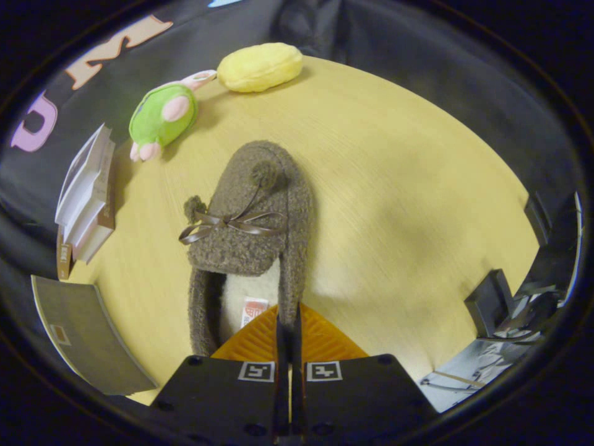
The range from the camera to the wooden table located at (x=387, y=185) is 20 cm.
Measured point to point, point (x=336, y=311) and the wooden table located at (x=387, y=185) are 16 cm apart.
Between point (x=164, y=350) and point (x=393, y=362), the object deeper in the scene is point (x=164, y=350).
Relative to the camera, point (x=338, y=317) sits at a depth of 16 cm.
